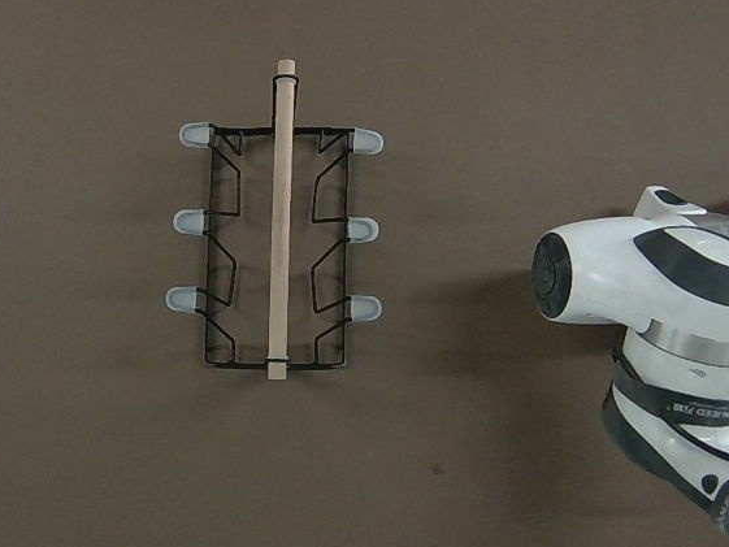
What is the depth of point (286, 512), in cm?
83.4
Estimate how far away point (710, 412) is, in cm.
63.8
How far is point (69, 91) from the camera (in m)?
0.88
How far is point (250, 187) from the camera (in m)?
0.86
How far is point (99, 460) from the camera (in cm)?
83.8
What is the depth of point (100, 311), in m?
0.85
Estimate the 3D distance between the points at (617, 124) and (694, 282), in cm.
29.6
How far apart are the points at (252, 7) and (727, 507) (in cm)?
59.9
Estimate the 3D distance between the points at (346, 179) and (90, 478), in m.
0.38
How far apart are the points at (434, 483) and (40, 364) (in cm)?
38.8
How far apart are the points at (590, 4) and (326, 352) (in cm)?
43.4
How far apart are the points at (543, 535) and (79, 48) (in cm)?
64.3
